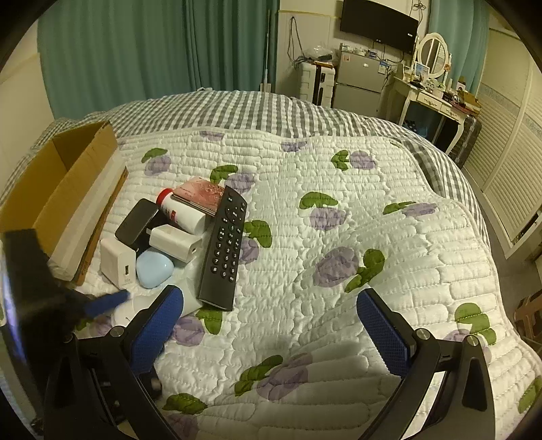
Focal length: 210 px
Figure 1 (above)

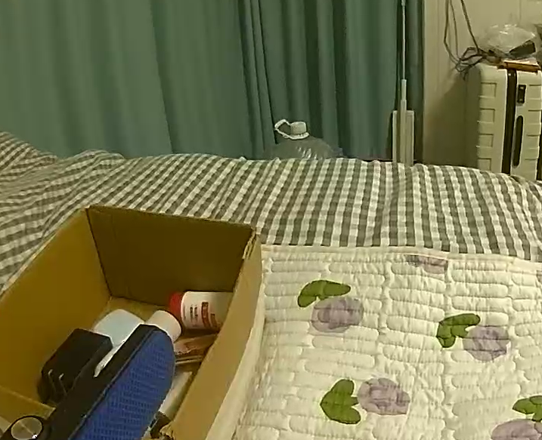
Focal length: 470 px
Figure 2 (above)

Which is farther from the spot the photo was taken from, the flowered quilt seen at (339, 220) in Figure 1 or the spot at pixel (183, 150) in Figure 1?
the spot at pixel (183, 150) in Figure 1

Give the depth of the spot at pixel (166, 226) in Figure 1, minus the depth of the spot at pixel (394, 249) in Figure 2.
-231 mm

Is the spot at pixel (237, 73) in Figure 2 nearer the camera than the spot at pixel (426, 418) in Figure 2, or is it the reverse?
the spot at pixel (426, 418) in Figure 2

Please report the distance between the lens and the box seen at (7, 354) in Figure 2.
roughly 325 mm

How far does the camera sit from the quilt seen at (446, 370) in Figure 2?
roughly 372 mm

